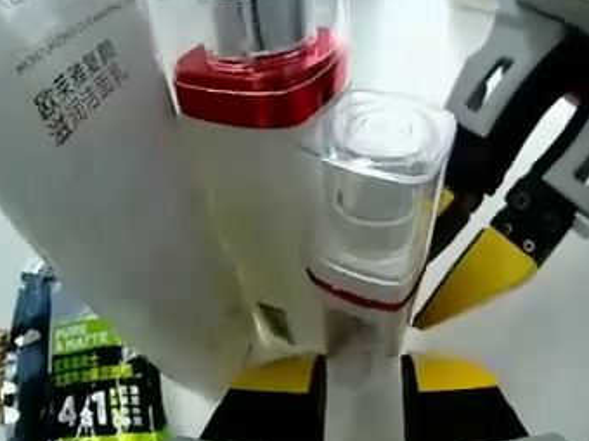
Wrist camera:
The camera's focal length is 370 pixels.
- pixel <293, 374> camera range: 10 centimeters
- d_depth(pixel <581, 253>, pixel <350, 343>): 6 centimeters
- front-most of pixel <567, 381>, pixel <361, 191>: pixel <361, 191>
